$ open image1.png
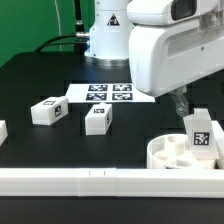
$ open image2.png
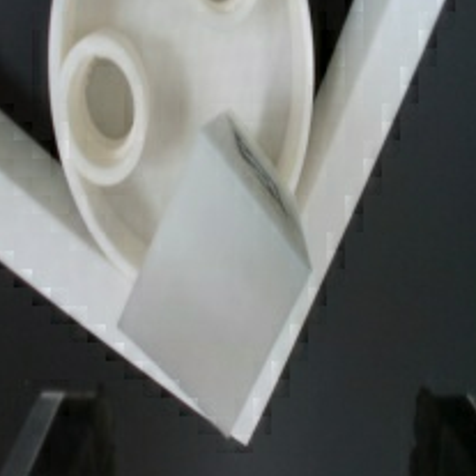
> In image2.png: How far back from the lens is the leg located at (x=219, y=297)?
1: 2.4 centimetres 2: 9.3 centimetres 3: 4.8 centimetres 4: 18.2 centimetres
2
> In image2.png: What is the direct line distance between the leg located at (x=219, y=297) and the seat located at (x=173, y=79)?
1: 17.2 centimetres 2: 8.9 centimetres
2
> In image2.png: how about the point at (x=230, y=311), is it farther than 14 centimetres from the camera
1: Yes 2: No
2
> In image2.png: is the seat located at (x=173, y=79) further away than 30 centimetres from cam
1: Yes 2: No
2
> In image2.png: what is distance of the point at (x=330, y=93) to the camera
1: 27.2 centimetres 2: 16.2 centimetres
2
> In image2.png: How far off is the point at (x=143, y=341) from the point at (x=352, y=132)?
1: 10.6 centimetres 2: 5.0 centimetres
1
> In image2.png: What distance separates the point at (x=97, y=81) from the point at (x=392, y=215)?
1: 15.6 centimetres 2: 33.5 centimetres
1
